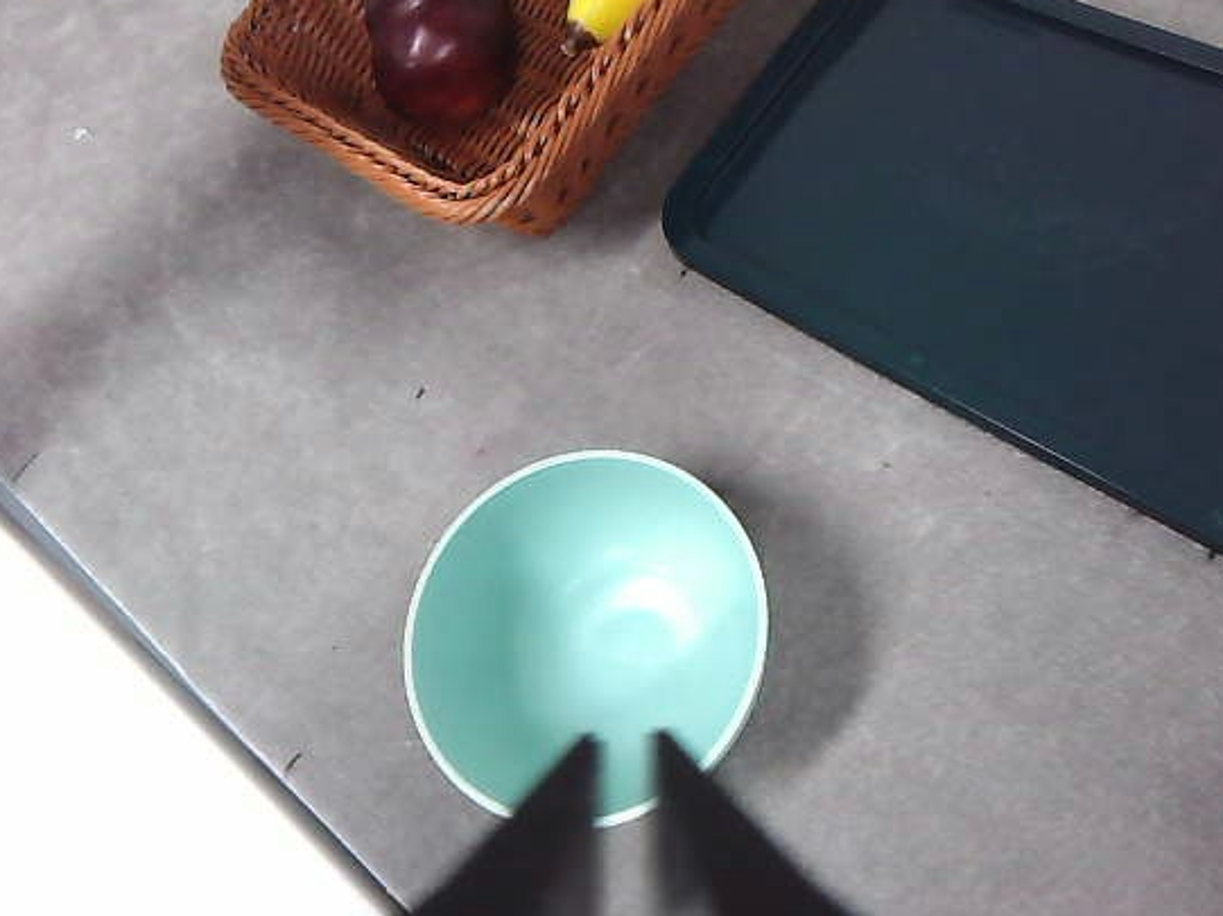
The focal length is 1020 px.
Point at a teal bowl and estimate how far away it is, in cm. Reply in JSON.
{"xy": [586, 627], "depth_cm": 36.5}
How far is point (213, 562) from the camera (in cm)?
43.5
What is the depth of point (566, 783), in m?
0.106
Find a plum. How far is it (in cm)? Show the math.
Pixel: (441, 37)
Edges: (371, 57), (514, 57)
Span in the image = 514 − 371 = 143 px
Physical span ≈ 6.0 cm
Depth = focal length × physical span / span in the image = 1020 × 6.0 / 143 = 42.8 cm
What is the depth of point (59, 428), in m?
0.490
